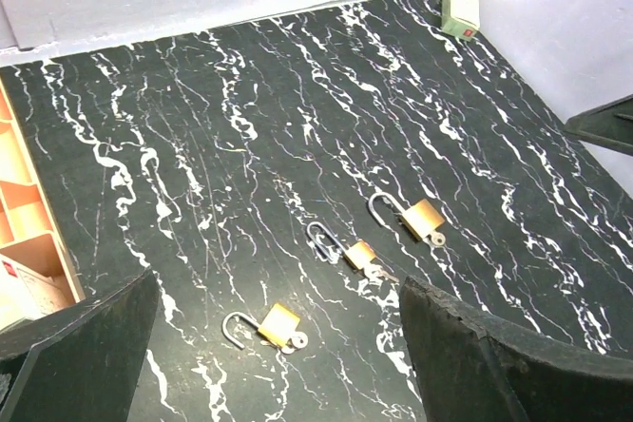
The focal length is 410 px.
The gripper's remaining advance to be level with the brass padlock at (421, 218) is 26.3 cm.
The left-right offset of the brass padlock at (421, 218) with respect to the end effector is 17.9 cm to the right.
